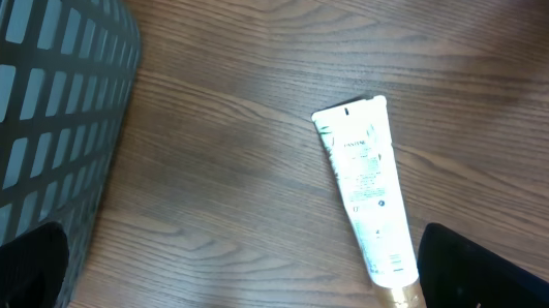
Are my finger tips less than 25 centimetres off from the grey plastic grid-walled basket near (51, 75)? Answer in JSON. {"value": true}
